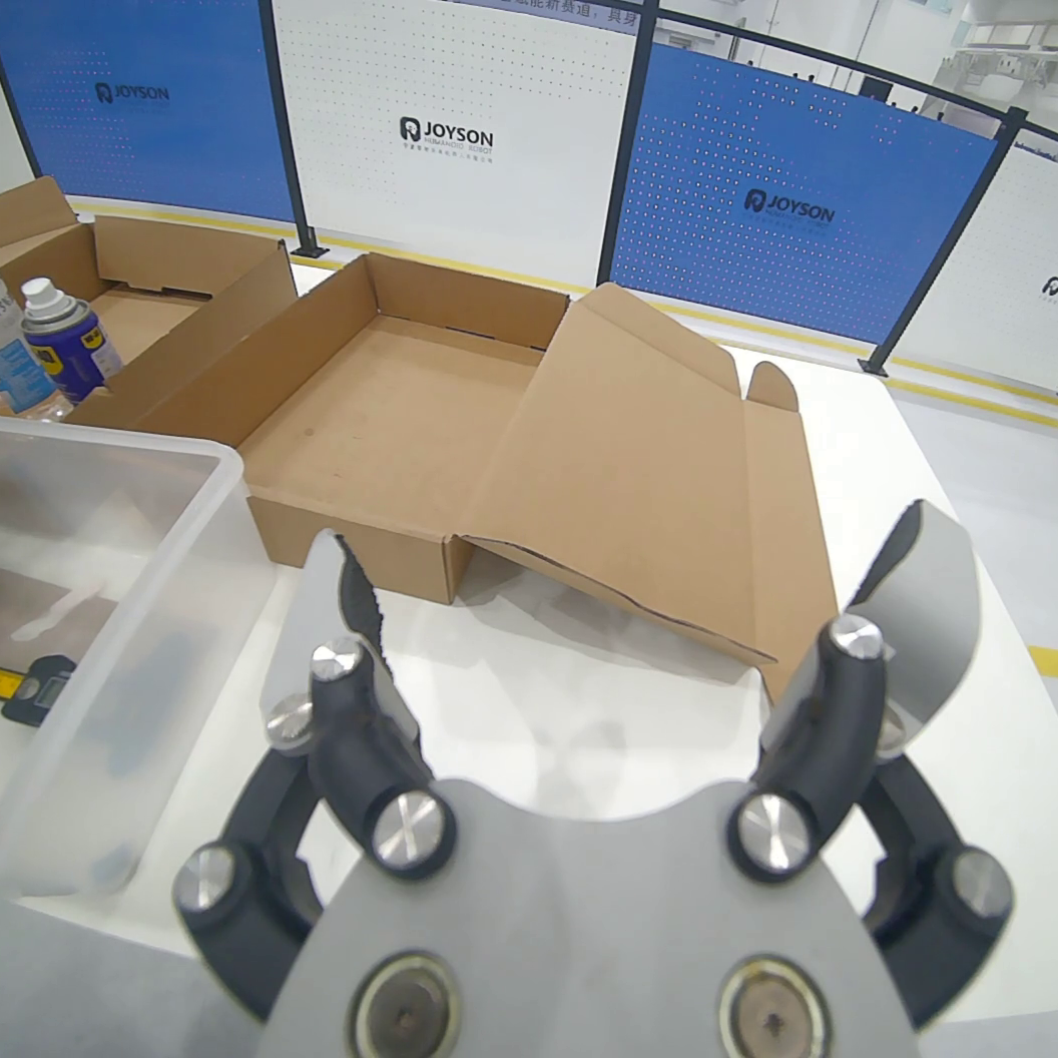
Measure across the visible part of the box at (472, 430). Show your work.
True size ≈ 48.4 cm
Edge pixels: (217, 360), (821, 526)
Size in the image = √((821 − 217)² + (526 − 360)²) = 626 px
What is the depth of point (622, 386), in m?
0.415
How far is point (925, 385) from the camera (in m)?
2.384
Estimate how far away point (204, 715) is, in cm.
23.6
